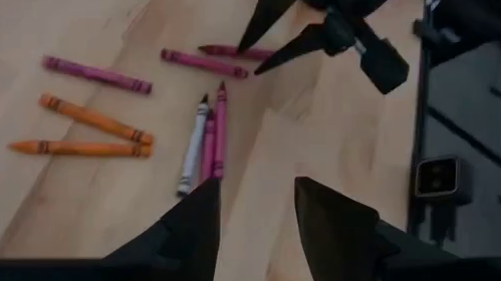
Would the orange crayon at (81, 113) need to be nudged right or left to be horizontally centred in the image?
right
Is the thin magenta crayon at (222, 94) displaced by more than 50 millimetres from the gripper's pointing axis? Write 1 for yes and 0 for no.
0
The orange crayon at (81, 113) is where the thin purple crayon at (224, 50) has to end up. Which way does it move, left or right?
left
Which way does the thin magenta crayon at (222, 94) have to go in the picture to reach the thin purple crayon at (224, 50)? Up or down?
up
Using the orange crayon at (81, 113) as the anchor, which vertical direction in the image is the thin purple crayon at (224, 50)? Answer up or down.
up
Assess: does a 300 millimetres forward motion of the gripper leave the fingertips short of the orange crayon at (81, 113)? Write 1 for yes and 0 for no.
0
